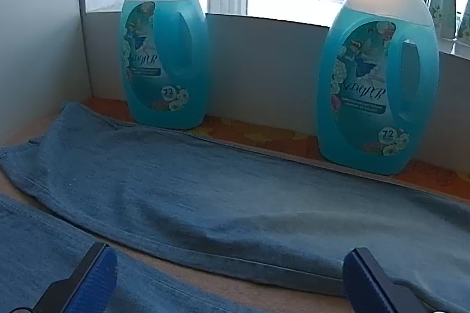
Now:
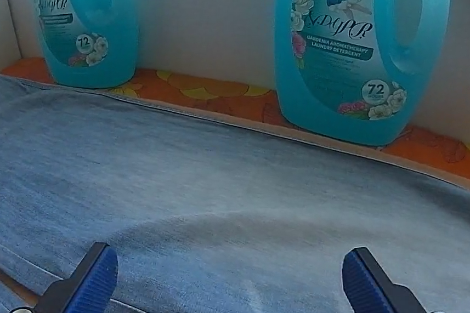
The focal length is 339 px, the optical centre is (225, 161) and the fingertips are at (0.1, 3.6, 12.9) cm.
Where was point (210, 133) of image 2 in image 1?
[273, 165]
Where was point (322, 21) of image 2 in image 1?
[352, 87]
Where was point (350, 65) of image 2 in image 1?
[370, 117]
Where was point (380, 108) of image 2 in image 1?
[391, 147]
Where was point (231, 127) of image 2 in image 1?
[287, 161]
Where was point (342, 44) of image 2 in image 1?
[365, 103]
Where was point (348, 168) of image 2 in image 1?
[370, 188]
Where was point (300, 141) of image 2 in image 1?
[336, 171]
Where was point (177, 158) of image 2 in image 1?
[254, 181]
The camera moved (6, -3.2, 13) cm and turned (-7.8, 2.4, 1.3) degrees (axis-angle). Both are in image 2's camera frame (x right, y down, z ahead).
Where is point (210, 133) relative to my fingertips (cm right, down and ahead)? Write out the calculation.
Same point in image 1: (273, 165)
Lens distortion: small
Without the rotation = (273, 165) rotated by (7.8, -2.4, -1.3) degrees = (258, 118)
Shift in x = 258 - 210 = 48 px
Pixels from centre = 258 - 225 = 33 px
Depth = (focal length × move right - pixels from centre × move ahead) / shift = (339 × 6 - 33 × 13) / 48 = (2034 - 429) / 48 = 1605 / 48 = 33.4 cm
Right of the camera = (x - centre x) × depth / focal length = (210 - 225) × 33.4 / 339 = -1.5 cm
Down from the camera = (y - centre y) × depth / focal length = (133 - 161) × 33.4 / 339 = -2.8 cm
Offset = (right, down, depth) - fingertips = (-1.5, -2.8, 33.4) - (0.1, 3.6, 12.9) = (-1.6, -6.4, 20.5) cm
Between the fingers? no
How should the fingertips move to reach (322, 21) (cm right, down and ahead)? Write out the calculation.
Same point in image 1: (352, 87)
Lens distortion: too large to triangulate
Depth by eye ≈ 26.8 cm
Right of the camera ≈ 8.4 cm
Down from the camera ≈ -12.2 cm
Offset = (right, down, depth) - fingertips = (8.4, -12.2, 26.8) - (0.1, 3.6, 12.9) = (8.3, -15.8, 13.9) cm
Between the fingers? no
